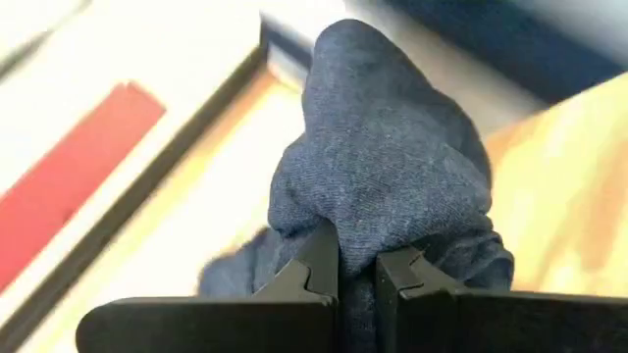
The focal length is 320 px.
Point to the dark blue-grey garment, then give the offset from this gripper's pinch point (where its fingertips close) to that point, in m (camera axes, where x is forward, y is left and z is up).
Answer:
(392, 186), offset (-0.017, -0.012, 0.017)

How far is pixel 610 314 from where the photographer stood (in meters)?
0.035

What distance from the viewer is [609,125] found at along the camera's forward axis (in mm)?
339

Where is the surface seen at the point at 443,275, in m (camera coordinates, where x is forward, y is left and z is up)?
(0.066, -0.027, -0.020)

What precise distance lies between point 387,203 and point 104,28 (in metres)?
0.403

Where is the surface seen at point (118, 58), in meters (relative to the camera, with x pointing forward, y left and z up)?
(0.339, 0.214, 0.130)

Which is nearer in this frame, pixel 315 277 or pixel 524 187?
pixel 315 277

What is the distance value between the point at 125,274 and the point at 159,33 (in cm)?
25.4

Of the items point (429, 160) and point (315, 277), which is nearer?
point (315, 277)

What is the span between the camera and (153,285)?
10.90 inches

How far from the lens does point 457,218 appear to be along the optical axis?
3.68 inches

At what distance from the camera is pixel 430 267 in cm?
7.1

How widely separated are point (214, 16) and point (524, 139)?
362 mm

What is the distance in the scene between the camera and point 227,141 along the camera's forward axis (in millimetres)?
320

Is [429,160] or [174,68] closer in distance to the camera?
[429,160]

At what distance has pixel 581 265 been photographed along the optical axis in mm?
295

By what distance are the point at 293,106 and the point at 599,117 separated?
0.331 m

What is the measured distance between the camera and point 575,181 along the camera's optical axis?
319 millimetres
